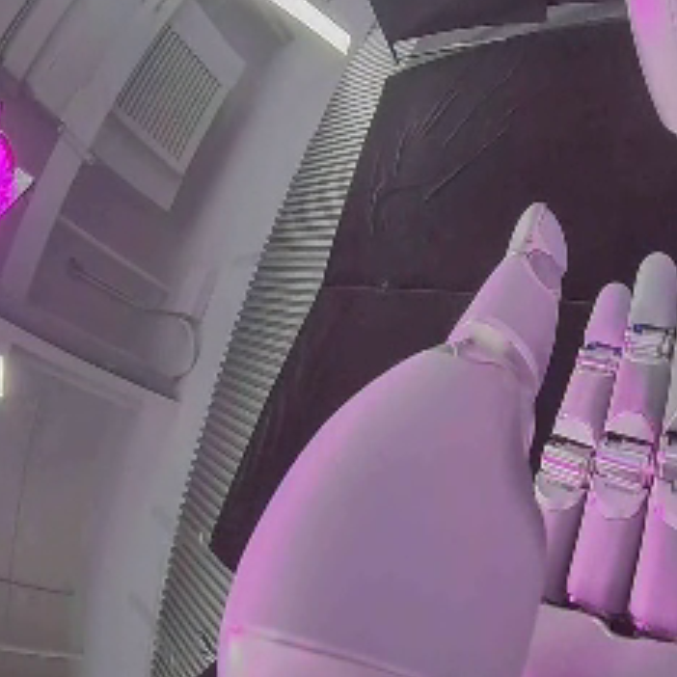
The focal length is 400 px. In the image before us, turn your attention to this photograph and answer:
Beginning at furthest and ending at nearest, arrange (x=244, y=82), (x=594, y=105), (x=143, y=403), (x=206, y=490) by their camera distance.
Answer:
(x=244, y=82) > (x=143, y=403) > (x=206, y=490) > (x=594, y=105)

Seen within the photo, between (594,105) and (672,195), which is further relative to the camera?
(594,105)

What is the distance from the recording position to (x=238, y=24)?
7.199ft

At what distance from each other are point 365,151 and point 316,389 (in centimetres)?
75.1

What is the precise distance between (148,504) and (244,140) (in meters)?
1.501

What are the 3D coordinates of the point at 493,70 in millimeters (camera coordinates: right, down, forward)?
(452, -719, 1120)

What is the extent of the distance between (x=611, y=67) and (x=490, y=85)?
0.391m

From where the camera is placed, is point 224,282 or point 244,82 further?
point 244,82

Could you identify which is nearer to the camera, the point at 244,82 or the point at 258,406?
the point at 258,406

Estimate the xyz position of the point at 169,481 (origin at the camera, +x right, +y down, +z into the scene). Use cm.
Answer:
(-71.5, 43.9, 156.9)

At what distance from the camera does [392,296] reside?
1051mm

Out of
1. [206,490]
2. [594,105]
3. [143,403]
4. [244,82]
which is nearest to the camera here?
[594,105]

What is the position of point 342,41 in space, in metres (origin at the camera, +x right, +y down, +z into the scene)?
(-0.063, -1.332, 2.069)

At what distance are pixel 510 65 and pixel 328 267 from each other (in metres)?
0.794

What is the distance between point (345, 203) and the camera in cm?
139.9

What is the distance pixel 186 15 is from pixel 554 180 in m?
2.092

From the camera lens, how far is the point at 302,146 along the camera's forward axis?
6.402ft

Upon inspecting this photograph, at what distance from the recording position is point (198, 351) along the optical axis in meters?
1.750

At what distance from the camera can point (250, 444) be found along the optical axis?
4.076ft

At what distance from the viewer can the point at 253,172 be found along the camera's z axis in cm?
204.2

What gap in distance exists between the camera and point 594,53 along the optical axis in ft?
2.804

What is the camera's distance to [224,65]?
84.18 inches

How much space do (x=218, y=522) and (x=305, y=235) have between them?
859 mm
